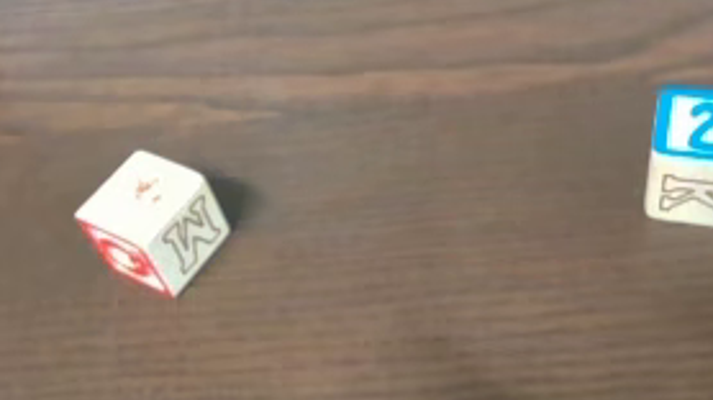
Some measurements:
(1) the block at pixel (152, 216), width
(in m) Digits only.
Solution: 0.040
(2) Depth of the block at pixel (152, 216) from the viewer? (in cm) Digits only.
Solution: 25.2
